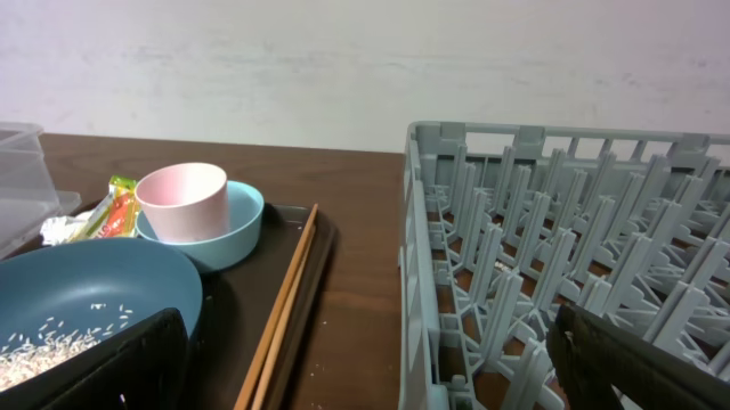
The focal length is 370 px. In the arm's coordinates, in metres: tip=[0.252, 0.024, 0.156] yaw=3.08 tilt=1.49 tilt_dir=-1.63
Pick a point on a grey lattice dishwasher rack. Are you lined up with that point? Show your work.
Grey lattice dishwasher rack: at (568, 245)
Where the gripper would land, going straight down: below the picture
Gap right in the picture: about 0.148 m
Gap up in the picture: about 0.155 m
Picture right, in the arm's axes = (cos(yaw), sin(yaw)) = (cos(3.08), sin(3.08)) = (-0.998, 0.062)
Picture up, in the arm's axes = (-sin(yaw), cos(yaw)) = (-0.062, -0.998)
Move = gap right * picture right + gap up * picture up = 0.148 * (-0.998, 0.062) + 0.155 * (-0.062, -0.998) = (-0.157, -0.146) m
Target = tip + move = (0.252, 0.024) + (-0.157, -0.146) = (0.095, -0.122) m
Length of the move = sqrt((-0.157)^2 + (-0.146)^2) = 0.214 m
Lined up (within 0.02 m)? 0.214 >= 0.02, so no
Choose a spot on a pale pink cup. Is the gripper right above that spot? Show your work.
Pale pink cup: at (180, 191)
Where the gripper would land, going straight down: below the picture
Gap right in the picture: about -0.173 m
Gap up in the picture: about 0.241 m
Picture right, in the arm's axes = (cos(yaw), sin(yaw)) = (cos(3.08), sin(3.08)) = (-0.998, 0.062)
Picture up, in the arm's axes = (-sin(yaw), cos(yaw)) = (-0.062, -0.998)
Move = gap right * picture right + gap up * picture up = -0.173 * (-0.998, 0.062) + 0.241 * (-0.062, -0.998) = (0.158, -0.251) m
Target = tip + move = (0.252, 0.024) + (0.158, -0.251) = (0.410, -0.227) m
Length of the move = sqrt(0.158^2 + (-0.251)^2) = 0.297 m
Lined up (within 0.02 m)? 0.297 >= 0.02, so no
